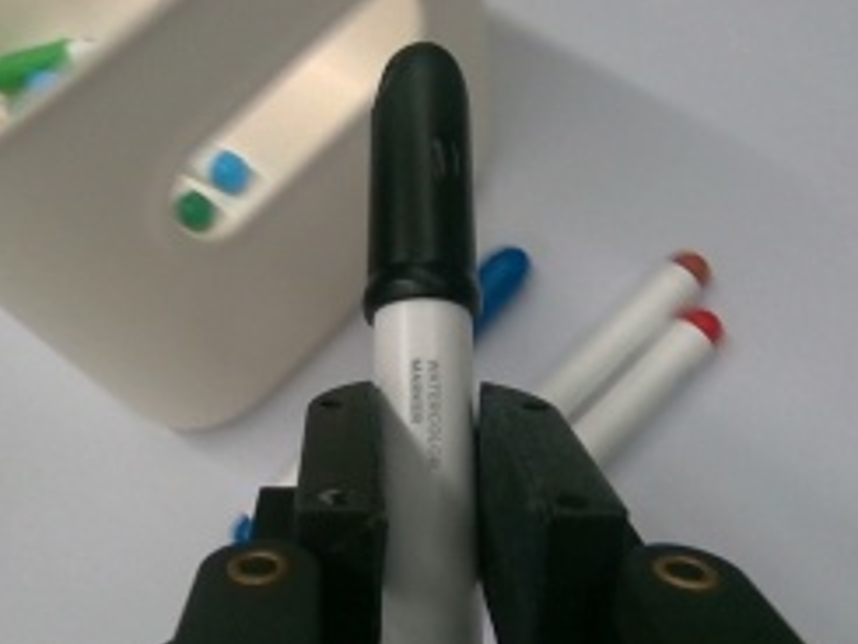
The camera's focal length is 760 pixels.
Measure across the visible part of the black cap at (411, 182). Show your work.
Actual size ≈ 1.5 cm
Edge pixels: (372, 182), (471, 182)
Apparent size = 471 − 372 = 99 px
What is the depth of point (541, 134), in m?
0.295
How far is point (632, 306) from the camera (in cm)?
24.1
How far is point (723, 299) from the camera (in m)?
0.249
